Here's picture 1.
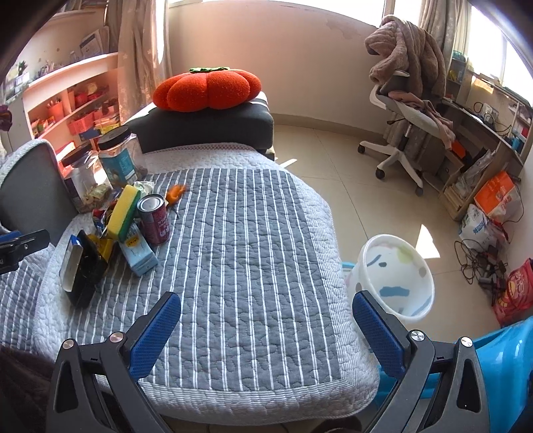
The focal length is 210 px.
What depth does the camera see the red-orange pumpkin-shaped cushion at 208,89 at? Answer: 18.0 in
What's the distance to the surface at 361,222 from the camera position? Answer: 33.6 in
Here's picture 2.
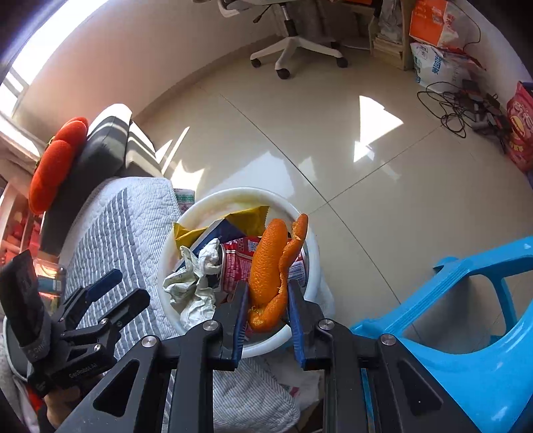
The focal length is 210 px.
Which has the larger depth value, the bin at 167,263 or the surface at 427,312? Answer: the surface at 427,312
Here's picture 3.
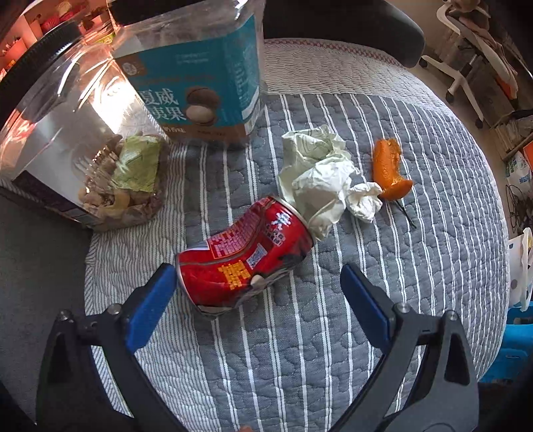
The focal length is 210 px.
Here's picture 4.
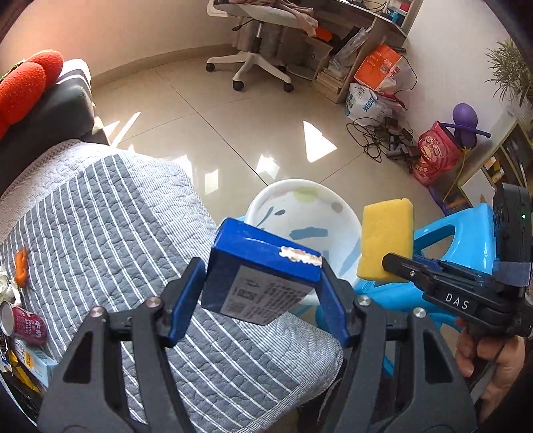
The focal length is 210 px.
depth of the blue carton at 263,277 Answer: 3.7 in
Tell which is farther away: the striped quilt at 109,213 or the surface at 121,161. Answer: the surface at 121,161
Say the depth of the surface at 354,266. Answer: 11.1 in
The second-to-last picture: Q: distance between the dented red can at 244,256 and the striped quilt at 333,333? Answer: 4.1 in
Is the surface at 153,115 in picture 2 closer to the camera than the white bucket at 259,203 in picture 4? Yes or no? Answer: no
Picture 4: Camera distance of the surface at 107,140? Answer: 16.4 in
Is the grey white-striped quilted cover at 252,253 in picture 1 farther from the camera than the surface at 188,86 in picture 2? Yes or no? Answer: no
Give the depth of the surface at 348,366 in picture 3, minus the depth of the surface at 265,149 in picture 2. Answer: -21.3 in
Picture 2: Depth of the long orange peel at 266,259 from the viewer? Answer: 4.7 in
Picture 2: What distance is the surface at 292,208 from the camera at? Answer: 8.2 in
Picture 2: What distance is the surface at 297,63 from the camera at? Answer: 33.6 in
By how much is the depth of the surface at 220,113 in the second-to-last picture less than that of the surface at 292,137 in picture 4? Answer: 28.6 in
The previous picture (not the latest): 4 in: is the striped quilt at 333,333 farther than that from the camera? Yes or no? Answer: yes
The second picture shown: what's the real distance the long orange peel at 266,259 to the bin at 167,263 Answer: 6.6 in
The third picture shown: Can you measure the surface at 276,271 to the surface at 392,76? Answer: 13.6 in
